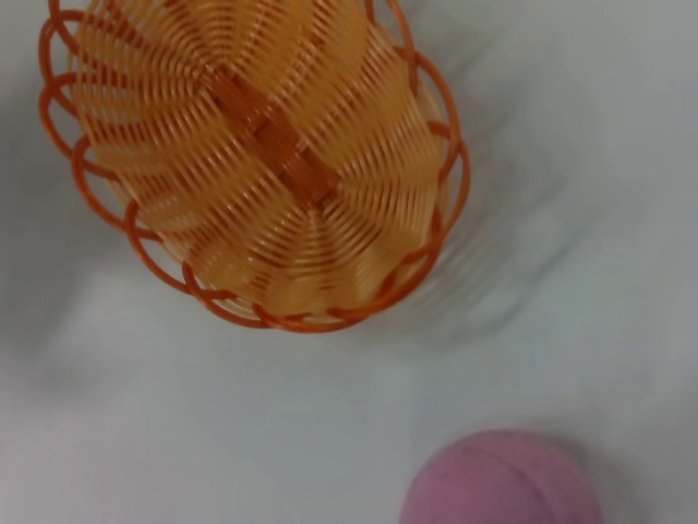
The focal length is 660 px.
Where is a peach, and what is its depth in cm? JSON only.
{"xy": [502, 480], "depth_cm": 19.0}
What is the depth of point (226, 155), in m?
0.256
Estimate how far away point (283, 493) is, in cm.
23.8
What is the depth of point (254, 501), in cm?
23.9
